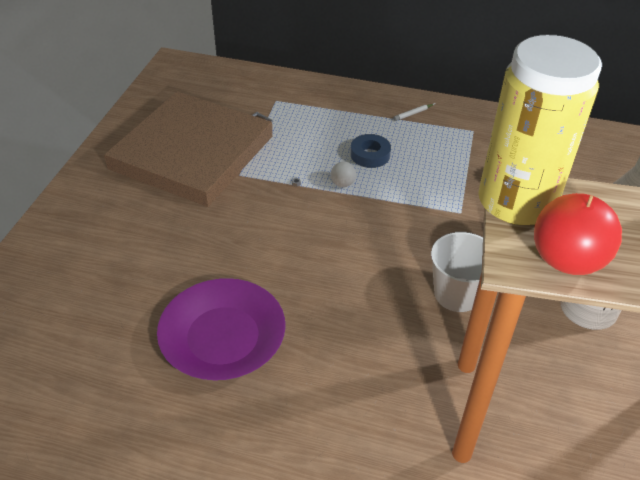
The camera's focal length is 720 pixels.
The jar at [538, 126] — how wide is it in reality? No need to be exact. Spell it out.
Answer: Seven centimetres.
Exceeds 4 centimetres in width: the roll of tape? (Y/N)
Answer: Y.
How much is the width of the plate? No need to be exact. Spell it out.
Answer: Sixteen centimetres.
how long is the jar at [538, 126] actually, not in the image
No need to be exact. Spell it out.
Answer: Sixteen centimetres.
